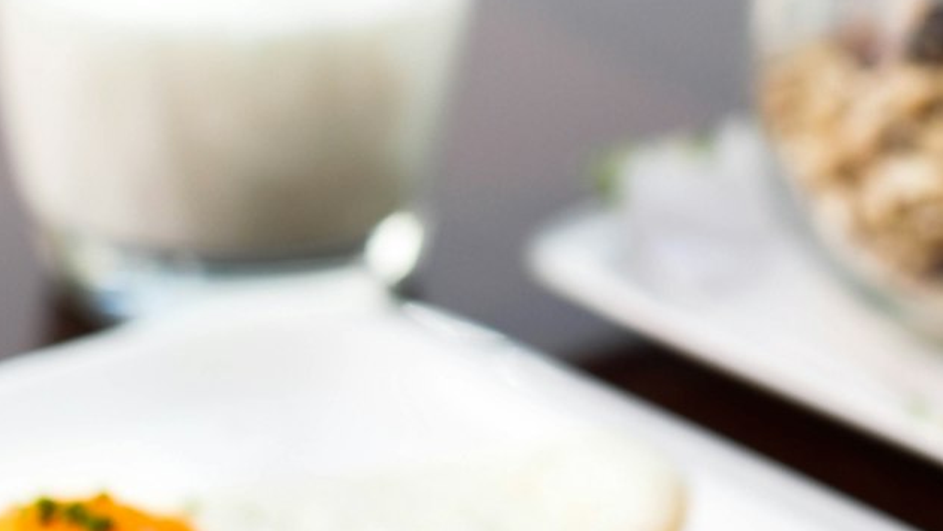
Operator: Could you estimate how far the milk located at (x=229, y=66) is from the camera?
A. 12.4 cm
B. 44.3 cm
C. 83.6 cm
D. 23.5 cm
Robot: B.
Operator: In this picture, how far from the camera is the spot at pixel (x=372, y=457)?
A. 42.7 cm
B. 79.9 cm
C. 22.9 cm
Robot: A.
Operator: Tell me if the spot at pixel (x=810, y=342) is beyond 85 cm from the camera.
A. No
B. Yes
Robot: A.
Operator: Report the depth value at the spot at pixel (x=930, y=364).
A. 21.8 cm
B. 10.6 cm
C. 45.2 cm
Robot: C.
